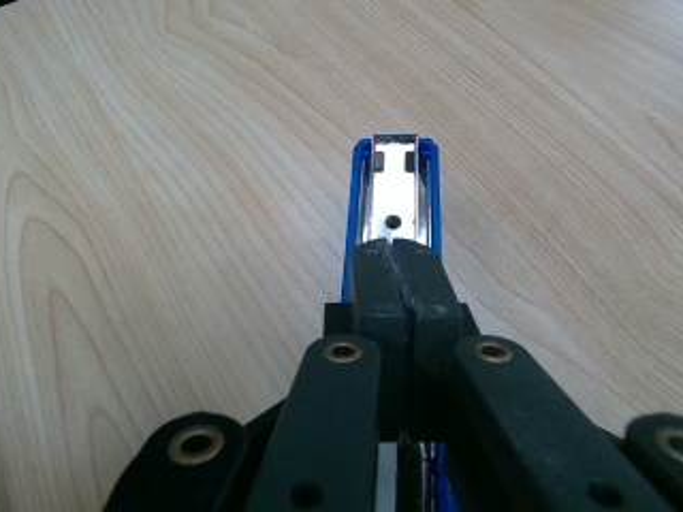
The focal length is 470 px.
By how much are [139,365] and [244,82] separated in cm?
13.6

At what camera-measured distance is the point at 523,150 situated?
17.8cm

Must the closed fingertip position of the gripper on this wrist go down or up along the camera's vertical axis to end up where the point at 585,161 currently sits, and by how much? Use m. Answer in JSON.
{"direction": "up", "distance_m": 0.043}

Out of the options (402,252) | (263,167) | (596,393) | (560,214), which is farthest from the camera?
(263,167)

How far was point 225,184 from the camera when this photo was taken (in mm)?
185

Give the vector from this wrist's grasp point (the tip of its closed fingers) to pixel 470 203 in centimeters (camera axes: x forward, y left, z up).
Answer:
(5.6, -3.5, 2.5)

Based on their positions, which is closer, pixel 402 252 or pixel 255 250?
pixel 402 252

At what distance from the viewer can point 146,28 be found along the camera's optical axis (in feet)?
0.812

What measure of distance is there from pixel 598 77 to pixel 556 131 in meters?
0.039

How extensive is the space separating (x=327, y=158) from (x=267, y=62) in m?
0.071

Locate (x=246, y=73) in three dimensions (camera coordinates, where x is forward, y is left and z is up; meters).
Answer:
(0.220, 0.045, 0.086)

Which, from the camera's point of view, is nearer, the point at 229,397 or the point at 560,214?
the point at 229,397

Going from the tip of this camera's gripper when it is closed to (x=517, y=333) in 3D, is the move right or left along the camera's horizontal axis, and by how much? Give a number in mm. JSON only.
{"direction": "right", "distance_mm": 42}

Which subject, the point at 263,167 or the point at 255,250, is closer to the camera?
the point at 255,250

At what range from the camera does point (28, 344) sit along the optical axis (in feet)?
0.515

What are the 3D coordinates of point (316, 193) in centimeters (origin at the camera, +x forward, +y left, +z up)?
(17.8, 0.9, 2.4)

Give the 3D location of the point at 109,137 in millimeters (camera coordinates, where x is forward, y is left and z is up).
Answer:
(206, 102, 52)

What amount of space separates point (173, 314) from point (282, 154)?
77mm

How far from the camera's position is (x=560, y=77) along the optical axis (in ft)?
0.649

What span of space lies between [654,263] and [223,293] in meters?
0.144

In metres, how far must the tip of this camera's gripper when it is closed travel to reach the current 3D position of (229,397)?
0.065

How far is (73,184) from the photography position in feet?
0.633

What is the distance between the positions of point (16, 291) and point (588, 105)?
0.231m

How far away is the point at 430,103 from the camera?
0.646ft

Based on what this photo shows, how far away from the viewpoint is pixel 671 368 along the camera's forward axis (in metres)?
0.131

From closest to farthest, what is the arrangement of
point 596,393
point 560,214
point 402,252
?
point 402,252, point 596,393, point 560,214

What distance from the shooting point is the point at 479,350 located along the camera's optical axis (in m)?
0.072
